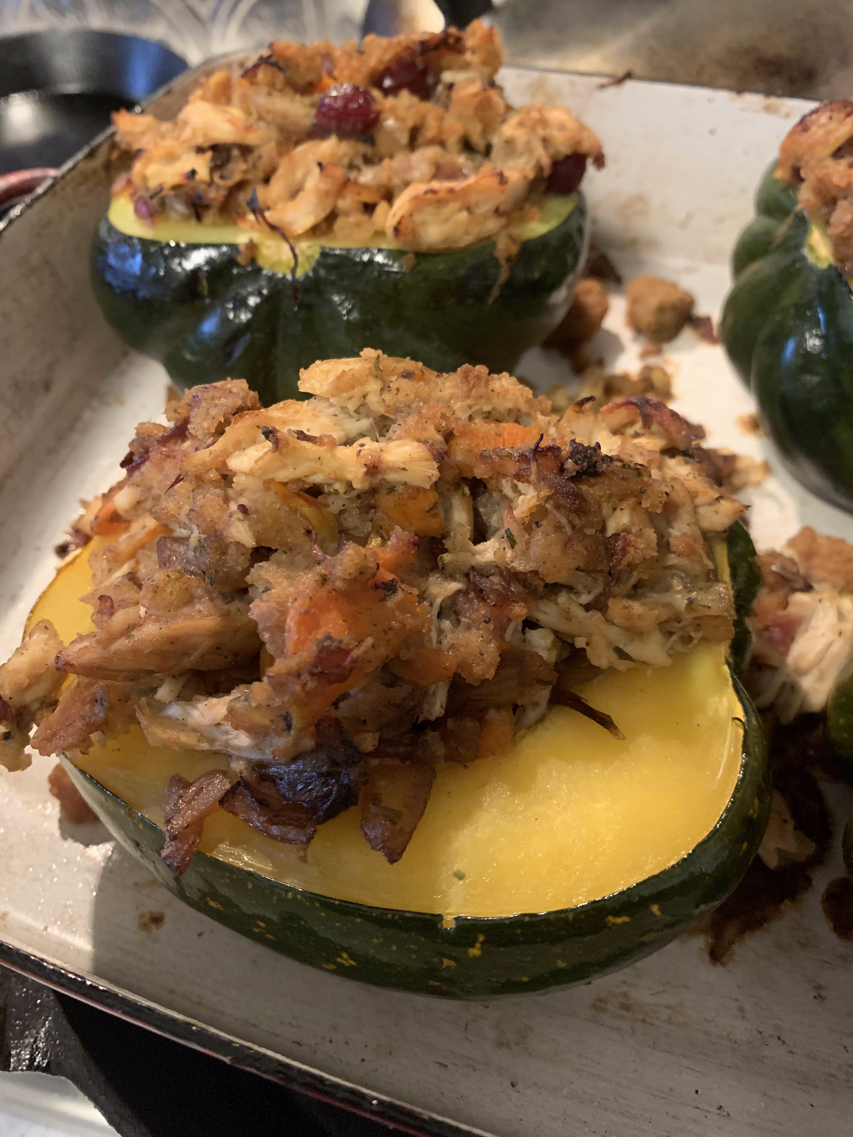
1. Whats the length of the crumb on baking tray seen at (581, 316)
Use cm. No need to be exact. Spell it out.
two centimetres
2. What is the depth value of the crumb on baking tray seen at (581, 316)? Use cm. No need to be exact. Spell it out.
thirty-one centimetres
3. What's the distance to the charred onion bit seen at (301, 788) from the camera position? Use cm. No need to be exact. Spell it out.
seventeen centimetres
